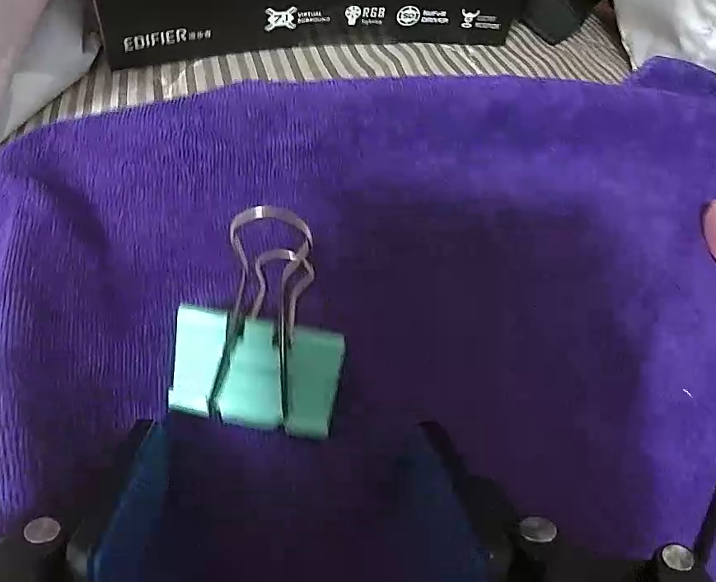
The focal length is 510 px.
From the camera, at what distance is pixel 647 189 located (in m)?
0.197

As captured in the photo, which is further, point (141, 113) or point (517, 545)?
point (141, 113)

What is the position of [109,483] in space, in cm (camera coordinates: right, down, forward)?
(-4.5, 3.6, 8.0)

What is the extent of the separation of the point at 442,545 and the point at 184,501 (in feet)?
0.206

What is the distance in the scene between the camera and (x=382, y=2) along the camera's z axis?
0.694 ft

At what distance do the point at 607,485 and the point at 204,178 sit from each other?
15.2 centimetres

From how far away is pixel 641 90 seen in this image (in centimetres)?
18.7

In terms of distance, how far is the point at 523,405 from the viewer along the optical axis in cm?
13.9

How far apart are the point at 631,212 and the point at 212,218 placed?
165 millimetres

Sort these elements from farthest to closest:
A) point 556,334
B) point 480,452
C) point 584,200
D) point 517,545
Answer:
point 584,200
point 556,334
point 480,452
point 517,545

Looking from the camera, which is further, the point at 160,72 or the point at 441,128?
the point at 160,72

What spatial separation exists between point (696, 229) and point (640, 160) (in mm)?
41

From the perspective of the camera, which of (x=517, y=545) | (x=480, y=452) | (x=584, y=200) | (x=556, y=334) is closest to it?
(x=517, y=545)

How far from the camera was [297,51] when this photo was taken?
0.721 feet

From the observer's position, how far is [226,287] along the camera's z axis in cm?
14.3

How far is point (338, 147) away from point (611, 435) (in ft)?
0.407

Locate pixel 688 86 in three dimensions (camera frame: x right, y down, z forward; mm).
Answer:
(172, -102, 203)

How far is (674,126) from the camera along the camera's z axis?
195 millimetres

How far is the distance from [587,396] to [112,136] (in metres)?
0.163

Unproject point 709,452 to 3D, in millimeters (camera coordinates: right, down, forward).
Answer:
(125, 54, 138)

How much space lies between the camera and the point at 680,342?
16.0 centimetres

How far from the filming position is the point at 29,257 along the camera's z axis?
4.20 inches

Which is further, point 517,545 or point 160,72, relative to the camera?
point 160,72
